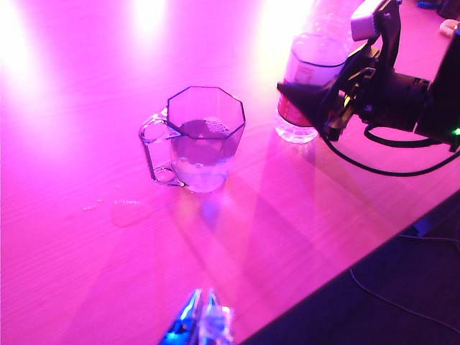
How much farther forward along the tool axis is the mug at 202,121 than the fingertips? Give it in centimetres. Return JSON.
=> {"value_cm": 29.0}
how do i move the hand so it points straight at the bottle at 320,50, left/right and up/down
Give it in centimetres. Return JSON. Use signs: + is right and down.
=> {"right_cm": 9.9, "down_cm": -2.2}
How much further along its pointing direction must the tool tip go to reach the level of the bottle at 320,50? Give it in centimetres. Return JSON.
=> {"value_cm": 32.0}
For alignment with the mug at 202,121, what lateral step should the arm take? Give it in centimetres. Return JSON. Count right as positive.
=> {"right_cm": -3.2}
